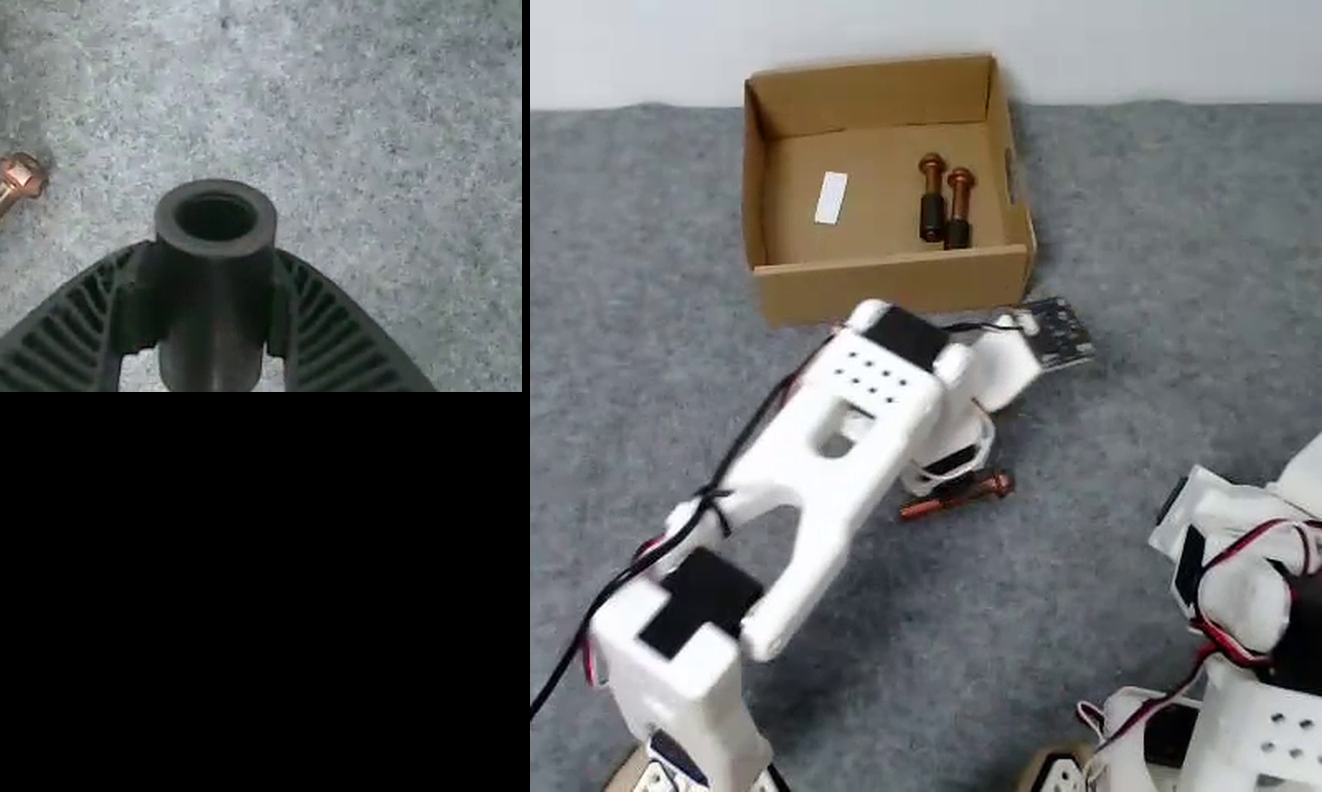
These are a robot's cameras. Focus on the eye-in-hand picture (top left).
Check: the spot at <26, 38> nearer than 60 centimetres to camera? Answer: Yep.
Check: the upright black sleeve @ <215, 246> nearer than 18 centimetres to camera? Answer: Yep.
Check: the spot at <229, 375> nearer than 30 centimetres to camera? Answer: Yep.
Check: the spot at <420, 122> nearer than 13 centimetres to camera? Answer: Nope.
Check: the spot at <341, 204> nearer than 50 centimetres to camera? Answer: Yep.
